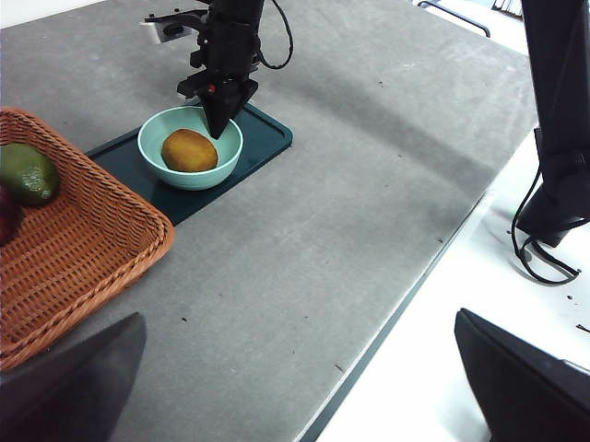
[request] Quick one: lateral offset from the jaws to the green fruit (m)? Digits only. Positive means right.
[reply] -0.280
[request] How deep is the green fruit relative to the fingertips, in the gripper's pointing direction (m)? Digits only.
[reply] 0.316
